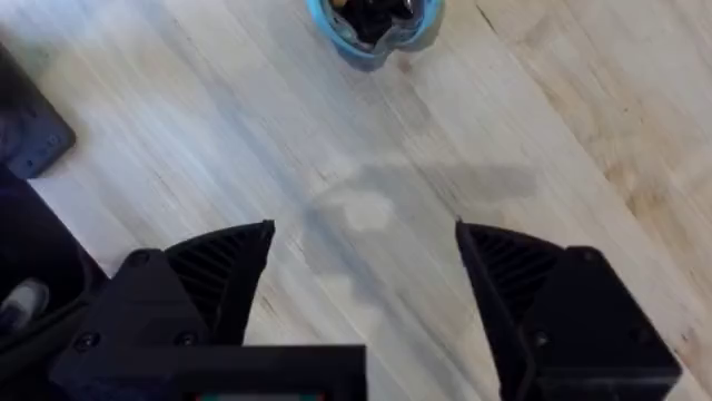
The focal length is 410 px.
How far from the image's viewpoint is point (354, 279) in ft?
1.325

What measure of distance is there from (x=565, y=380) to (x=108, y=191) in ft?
1.430

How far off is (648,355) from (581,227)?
12.54 inches

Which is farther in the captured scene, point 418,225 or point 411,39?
point 418,225

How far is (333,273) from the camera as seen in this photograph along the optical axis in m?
0.404

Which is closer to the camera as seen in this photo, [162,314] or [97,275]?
[162,314]

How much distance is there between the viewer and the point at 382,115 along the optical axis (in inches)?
15.22

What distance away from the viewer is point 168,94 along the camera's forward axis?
39.5 centimetres

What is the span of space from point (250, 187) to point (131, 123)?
133 millimetres

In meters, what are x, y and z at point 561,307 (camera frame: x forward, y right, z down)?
(0.117, 0.058, 0.033)

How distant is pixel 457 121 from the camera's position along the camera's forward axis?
383mm

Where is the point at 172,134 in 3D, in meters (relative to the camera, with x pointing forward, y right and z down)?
(0.399, -0.184, -0.059)

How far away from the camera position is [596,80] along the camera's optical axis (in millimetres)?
374

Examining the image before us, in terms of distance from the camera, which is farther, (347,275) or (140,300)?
(347,275)

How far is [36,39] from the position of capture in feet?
1.298

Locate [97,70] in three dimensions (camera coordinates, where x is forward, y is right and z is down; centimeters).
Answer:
(39.6, -25.6, -12.1)

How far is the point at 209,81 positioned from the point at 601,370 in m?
0.387

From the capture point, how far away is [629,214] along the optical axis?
38.5cm

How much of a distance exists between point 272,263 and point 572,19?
14.32 inches

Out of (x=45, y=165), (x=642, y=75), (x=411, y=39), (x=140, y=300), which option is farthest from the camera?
(x=45, y=165)

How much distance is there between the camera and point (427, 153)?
1.273 feet

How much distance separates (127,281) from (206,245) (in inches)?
1.22

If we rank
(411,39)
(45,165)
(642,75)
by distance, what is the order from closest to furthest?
(411,39), (642,75), (45,165)
